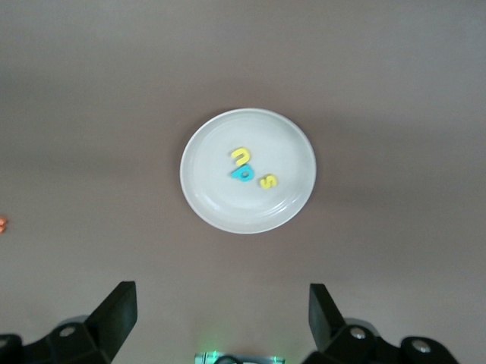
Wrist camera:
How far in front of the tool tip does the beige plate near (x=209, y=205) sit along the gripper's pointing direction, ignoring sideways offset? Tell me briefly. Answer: Approximately 30.1 cm.
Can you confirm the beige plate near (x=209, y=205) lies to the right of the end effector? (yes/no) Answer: No
